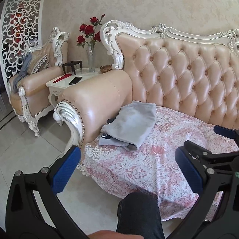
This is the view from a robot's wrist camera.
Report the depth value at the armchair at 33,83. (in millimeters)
Approx. 945 millimeters.
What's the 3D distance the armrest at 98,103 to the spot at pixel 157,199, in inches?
Approx. 18.9 inches.
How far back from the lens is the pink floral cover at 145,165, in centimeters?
Approx. 38.3 centimeters.
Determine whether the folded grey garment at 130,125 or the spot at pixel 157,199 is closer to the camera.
The spot at pixel 157,199.
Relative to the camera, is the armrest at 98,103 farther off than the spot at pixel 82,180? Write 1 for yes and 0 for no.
0
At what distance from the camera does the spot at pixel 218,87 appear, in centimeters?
Approx. 51.9 centimeters.
